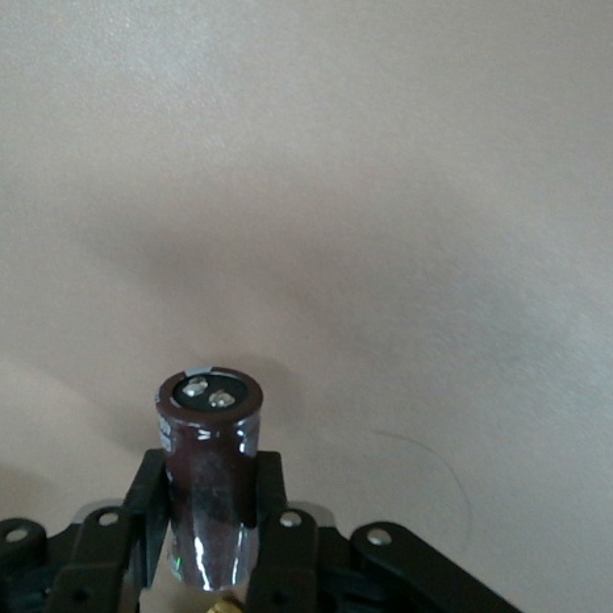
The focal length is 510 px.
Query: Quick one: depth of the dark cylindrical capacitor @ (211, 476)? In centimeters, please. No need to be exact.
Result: 14 cm.
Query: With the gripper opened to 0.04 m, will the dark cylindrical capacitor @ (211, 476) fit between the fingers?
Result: Yes.
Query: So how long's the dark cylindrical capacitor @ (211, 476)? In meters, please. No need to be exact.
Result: 0.07 m.
